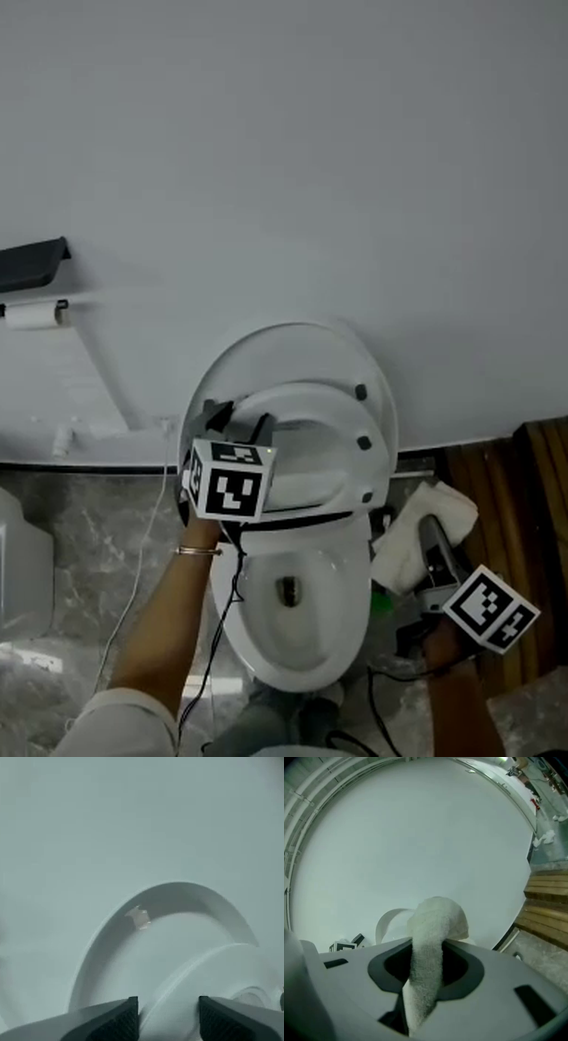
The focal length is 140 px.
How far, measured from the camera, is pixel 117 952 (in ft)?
0.549

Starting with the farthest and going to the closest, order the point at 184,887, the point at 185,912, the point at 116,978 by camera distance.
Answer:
the point at 185,912
the point at 184,887
the point at 116,978

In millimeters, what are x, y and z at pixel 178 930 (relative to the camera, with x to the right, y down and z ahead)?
(54, 47, 202)

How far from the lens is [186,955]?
19.7cm

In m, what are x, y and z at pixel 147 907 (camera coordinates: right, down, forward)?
(0.007, 0.010, 0.176)

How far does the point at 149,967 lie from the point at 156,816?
0.958 feet

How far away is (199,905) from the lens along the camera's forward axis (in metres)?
0.212

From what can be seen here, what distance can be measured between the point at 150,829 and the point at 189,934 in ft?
0.708

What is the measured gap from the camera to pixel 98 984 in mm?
148

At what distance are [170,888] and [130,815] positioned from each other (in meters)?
0.192

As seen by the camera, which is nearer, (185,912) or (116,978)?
(116,978)

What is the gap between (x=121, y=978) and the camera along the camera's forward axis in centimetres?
16.1

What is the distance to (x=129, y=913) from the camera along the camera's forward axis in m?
0.159

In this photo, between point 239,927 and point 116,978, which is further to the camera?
point 239,927

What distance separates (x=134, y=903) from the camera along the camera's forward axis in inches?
6.18

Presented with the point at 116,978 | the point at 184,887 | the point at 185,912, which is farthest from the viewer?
the point at 185,912

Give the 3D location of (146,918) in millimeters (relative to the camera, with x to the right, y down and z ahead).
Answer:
(6, 25, 184)

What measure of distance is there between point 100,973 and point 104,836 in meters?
0.222

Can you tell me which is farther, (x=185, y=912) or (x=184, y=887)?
(x=185, y=912)

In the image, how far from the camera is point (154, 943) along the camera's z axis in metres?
0.186

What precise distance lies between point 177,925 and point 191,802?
0.322 metres

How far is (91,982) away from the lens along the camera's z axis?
142 mm

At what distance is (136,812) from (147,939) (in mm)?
249
